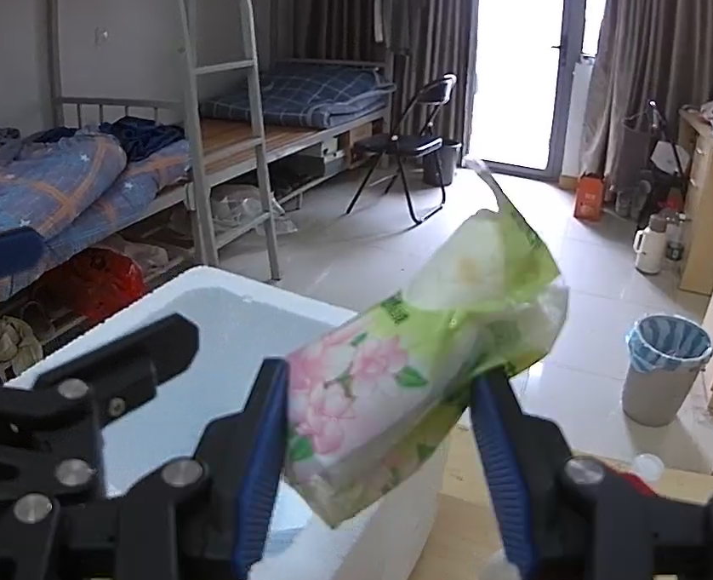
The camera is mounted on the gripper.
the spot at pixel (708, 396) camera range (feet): 4.7
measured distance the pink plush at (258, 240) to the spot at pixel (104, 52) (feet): not in frame
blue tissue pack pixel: not in the image
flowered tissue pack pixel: (415, 383)
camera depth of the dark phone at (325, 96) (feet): can't see any dark phone
